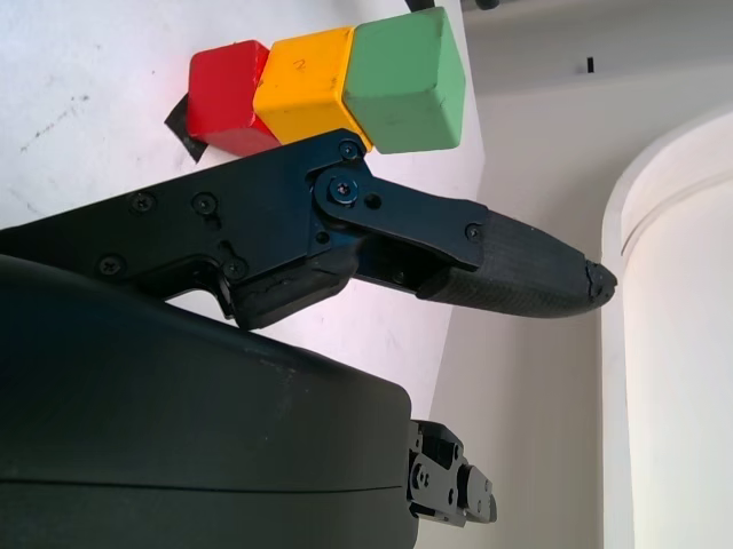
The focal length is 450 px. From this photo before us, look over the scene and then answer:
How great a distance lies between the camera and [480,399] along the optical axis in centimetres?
77.4

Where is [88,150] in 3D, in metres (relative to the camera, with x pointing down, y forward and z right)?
(-0.057, 0.202, -0.130)

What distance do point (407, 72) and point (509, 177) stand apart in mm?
1094

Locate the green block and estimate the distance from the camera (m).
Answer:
[407, 81], 0.206 m

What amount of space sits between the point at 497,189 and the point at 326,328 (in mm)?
935

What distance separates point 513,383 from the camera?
0.80m

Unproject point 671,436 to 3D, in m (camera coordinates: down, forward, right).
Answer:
(0.276, 0.766, 0.508)

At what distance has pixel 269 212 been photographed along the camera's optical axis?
8.4 centimetres

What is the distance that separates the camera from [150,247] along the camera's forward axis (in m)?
0.07

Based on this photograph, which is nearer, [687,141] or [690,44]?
[687,141]

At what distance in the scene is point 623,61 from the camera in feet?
4.83

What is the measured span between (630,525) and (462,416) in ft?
0.89

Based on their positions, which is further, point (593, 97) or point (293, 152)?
point (593, 97)

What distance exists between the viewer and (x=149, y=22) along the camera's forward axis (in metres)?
0.23

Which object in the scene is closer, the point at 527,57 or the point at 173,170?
the point at 173,170

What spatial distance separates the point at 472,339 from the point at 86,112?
0.73 metres

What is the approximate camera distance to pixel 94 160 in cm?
20.5

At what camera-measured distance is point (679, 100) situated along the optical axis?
1.28 metres
